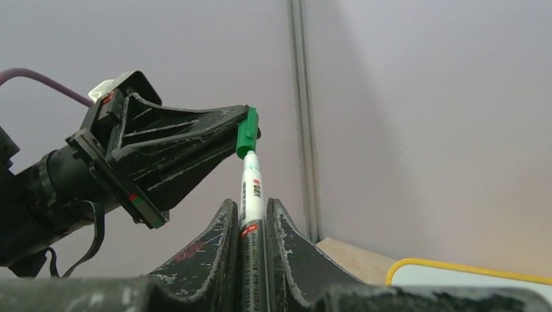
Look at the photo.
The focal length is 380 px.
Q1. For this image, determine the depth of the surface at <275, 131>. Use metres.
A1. About 0.908 metres.

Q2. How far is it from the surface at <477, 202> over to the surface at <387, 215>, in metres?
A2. About 0.200 metres.

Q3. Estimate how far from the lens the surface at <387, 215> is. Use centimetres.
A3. About 86.5 centimetres.

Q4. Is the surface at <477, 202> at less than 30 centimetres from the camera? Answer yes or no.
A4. No.

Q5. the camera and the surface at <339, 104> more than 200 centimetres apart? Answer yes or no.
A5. No.

